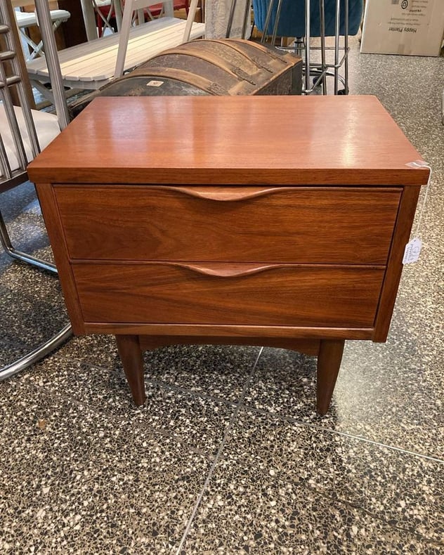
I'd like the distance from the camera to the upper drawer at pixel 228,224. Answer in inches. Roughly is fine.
42 inches
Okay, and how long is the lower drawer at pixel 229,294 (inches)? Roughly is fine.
18 inches
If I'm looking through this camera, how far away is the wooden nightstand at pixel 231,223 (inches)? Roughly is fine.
42 inches
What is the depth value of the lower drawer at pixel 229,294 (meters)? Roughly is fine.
1.12 meters
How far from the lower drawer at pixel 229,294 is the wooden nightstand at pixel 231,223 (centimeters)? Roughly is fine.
12 centimeters
